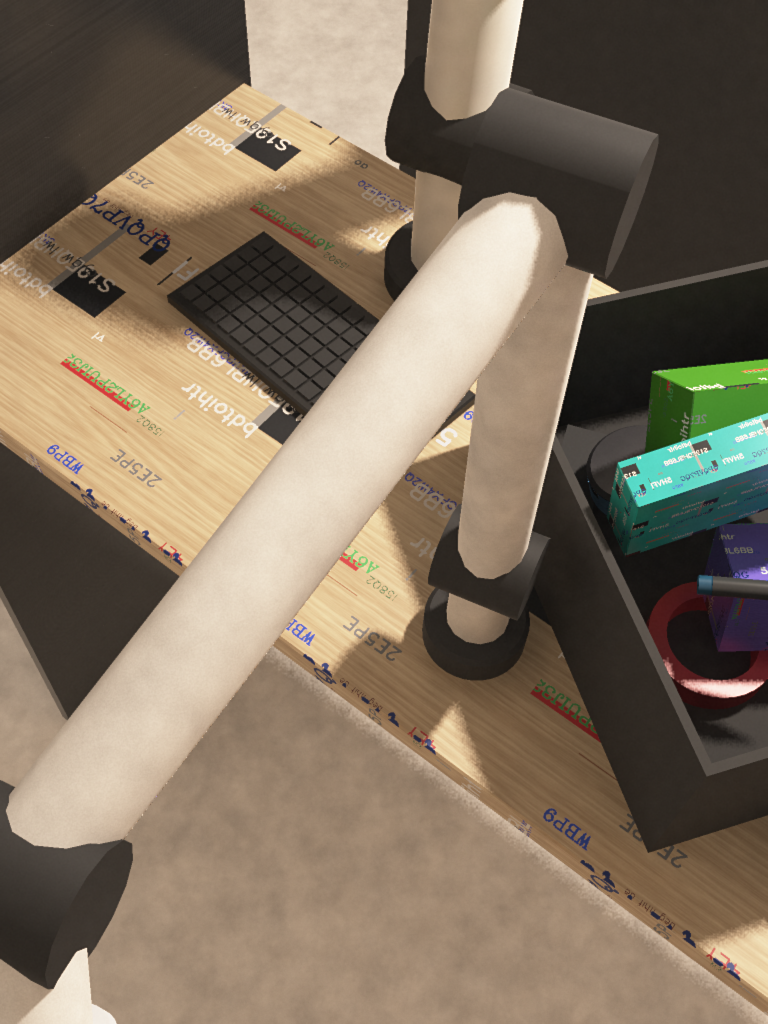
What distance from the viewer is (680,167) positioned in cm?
148.5

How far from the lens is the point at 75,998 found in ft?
1.634

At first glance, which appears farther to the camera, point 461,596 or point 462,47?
point 462,47

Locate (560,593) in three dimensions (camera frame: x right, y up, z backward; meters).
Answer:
(0.143, -0.066, -0.946)

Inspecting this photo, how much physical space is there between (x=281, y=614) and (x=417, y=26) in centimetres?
131.4

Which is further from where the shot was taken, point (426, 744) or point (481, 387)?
point (426, 744)

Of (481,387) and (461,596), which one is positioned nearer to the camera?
(481,387)

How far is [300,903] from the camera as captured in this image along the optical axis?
1777 millimetres

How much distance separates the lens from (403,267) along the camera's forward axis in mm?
1162

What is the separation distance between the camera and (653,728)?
0.817 metres

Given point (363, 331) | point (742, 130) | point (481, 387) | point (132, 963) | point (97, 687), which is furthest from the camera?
point (132, 963)

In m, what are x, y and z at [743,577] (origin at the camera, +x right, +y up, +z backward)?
(0.273, -0.050, -0.888)

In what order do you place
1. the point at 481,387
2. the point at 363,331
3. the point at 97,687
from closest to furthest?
1. the point at 97,687
2. the point at 481,387
3. the point at 363,331

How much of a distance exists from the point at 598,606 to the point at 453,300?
41.4cm

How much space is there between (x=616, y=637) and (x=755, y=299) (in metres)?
0.366

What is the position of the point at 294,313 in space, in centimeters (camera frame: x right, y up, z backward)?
(-8.8, 19.5, -114.9)

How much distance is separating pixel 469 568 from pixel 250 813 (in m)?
1.124

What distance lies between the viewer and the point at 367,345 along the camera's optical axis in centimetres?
51.7

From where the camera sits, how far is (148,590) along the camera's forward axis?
1882 mm

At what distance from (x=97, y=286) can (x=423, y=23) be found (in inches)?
27.28

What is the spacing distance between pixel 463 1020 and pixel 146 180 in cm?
123.6

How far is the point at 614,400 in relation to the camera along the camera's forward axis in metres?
1.092

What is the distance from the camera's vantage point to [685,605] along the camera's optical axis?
98.6 centimetres
